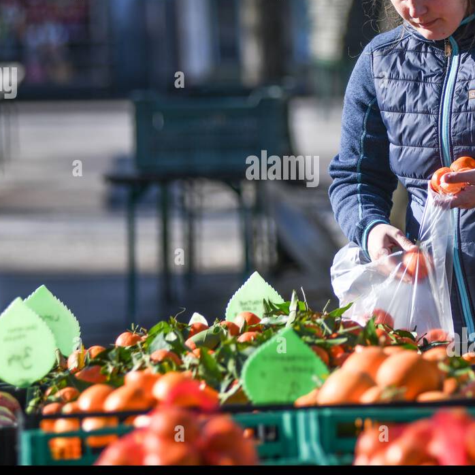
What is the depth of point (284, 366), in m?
2.229
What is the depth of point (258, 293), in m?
2.893
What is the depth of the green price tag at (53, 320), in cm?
278.1
